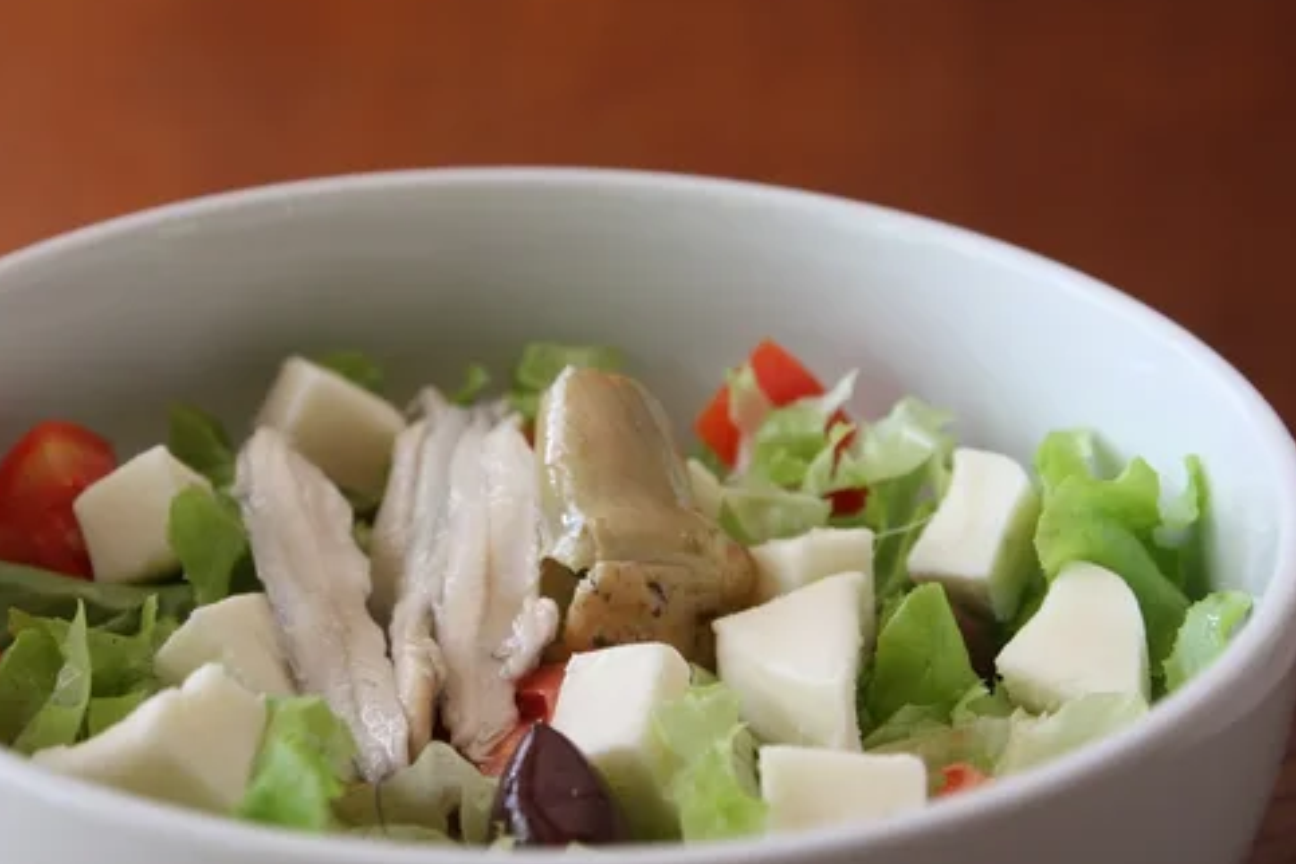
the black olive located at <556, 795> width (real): 16 mm
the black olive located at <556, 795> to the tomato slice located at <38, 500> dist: 122 mm
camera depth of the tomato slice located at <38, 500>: 467 mm
